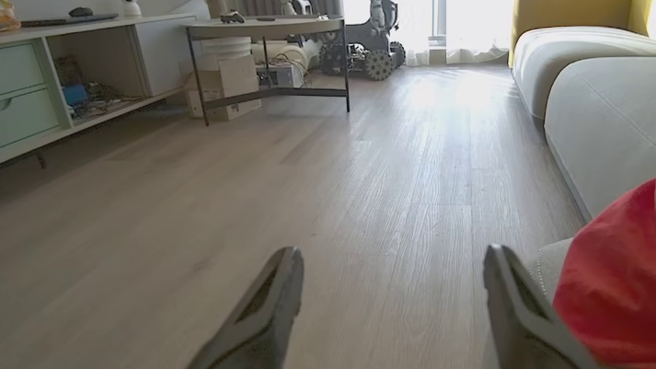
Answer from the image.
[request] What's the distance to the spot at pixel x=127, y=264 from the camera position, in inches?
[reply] Somewhere near 47.5 inches.
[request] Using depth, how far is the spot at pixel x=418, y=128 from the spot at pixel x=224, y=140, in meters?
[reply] That's roughly 0.873 meters.
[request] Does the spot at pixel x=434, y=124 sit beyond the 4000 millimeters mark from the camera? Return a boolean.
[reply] false
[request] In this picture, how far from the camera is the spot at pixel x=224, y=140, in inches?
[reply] Somewhere near 83.5 inches.
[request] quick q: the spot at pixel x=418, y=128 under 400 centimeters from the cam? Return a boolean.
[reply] true
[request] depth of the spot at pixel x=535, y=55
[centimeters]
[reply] About 185.3 centimeters.
